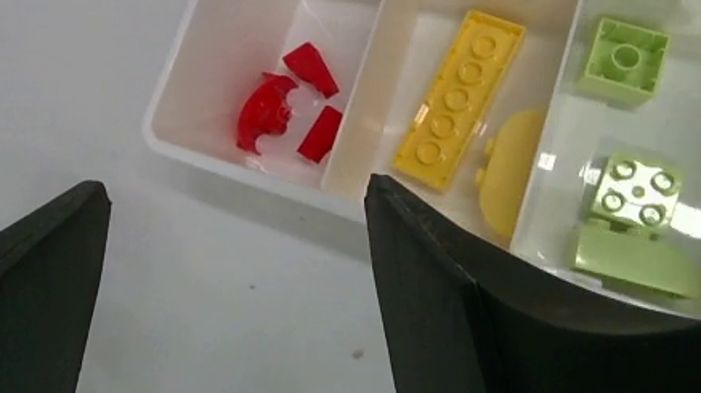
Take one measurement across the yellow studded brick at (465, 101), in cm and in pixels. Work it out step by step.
Actual size ~ 3.1 cm
Edges: (432, 85), (485, 112)
Apparent size = sqrt((485 - 432)**2 + (112 - 85)**2) = 59 px
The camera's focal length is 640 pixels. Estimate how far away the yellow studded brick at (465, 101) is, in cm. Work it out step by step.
Depth = focal length * actual size / apparent size = 640 * 3.1 / 59 = 33.6 cm
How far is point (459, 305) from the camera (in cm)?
8.0
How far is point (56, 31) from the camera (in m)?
0.484
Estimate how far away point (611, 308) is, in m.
0.072
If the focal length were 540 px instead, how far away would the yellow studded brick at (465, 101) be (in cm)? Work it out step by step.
Depth = focal length * actual size / apparent size = 540 * 3.1 / 59 = 28.4 cm
